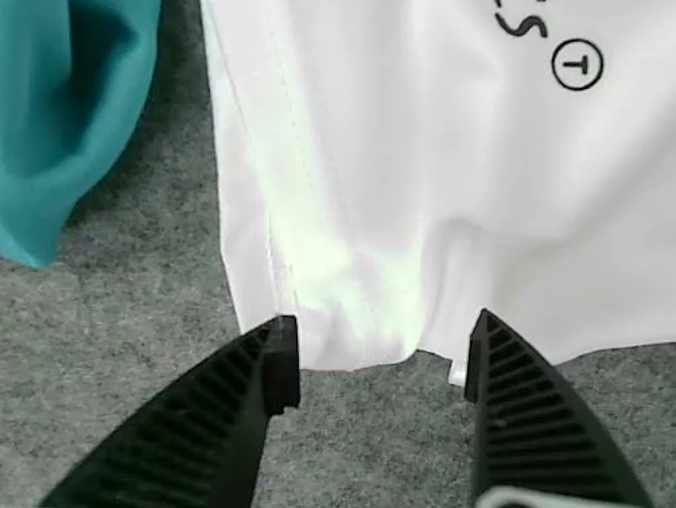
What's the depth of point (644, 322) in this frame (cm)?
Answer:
16.4
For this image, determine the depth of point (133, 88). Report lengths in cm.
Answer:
12.0
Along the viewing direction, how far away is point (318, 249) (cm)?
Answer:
15.5
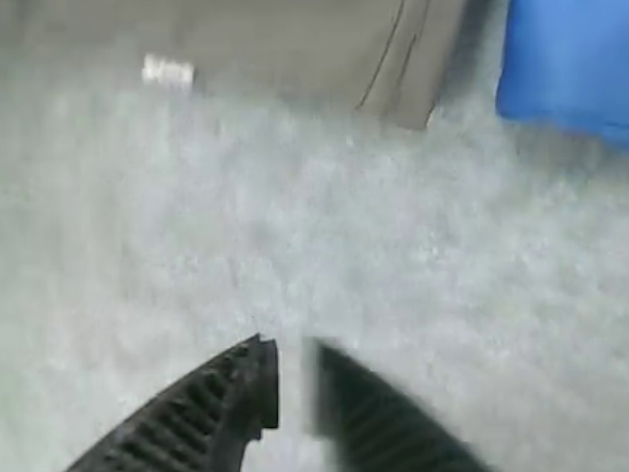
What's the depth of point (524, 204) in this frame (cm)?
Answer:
20.6
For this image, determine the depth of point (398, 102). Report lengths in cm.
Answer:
19.7
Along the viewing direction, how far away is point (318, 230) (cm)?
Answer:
20.9
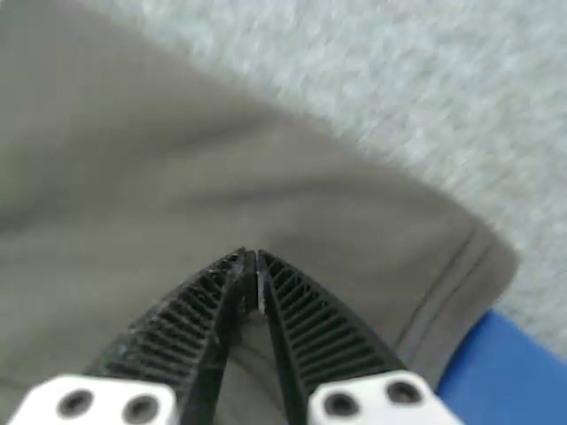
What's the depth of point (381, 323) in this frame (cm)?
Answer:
14.5
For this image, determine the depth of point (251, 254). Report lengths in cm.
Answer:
13.1
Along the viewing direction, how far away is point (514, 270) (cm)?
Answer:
14.9
